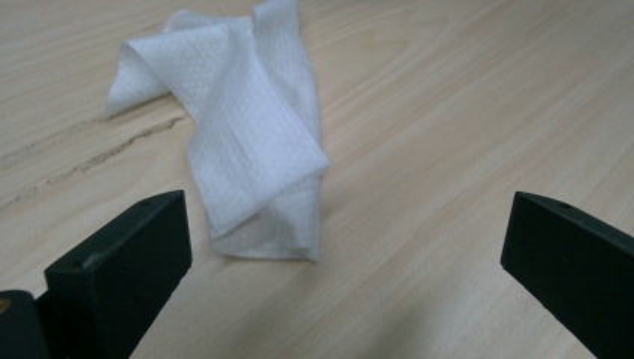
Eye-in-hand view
what depth is the crumpled white tissue near (254, 141) at
I need it in mm.
128 millimeters
quick check: pixel (591, 18) or pixel (269, 83) closer to cam?
pixel (269, 83)
Which is further into the scene, pixel (546, 71) or pixel (217, 145)?
pixel (546, 71)
I'm checking: pixel (444, 241) further than 75 millimeters from the camera? (yes/no)
yes
Along the viewing direction, how far away is pixel (226, 280) (mm)?
125 millimeters
